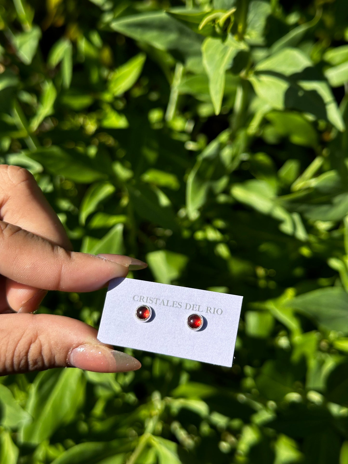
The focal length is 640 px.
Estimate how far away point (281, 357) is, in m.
0.637
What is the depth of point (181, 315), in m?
0.426
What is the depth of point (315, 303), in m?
0.544
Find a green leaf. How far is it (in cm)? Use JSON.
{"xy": [160, 33], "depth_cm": 52.8}
